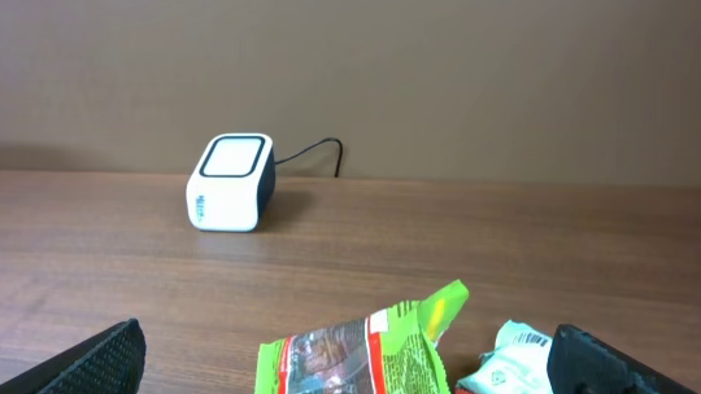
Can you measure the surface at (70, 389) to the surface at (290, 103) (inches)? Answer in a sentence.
The real-world distance between the surface at (70, 389) and the surface at (290, 103) is approximately 22.3 in.
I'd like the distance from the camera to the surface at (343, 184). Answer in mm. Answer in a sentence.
The z-distance from the camera to the surface at (343, 184) is 621 mm.
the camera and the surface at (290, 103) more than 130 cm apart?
no
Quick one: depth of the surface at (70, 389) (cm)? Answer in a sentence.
In this image, the depth of the surface at (70, 389) is roughly 7.1 cm.
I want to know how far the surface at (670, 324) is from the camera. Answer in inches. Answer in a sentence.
Relative to the camera, the surface at (670, 324) sits at a depth of 13.7 in.
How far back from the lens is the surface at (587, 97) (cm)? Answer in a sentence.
From where the picture was taken, the surface at (587, 97) is about 54.1 cm away.
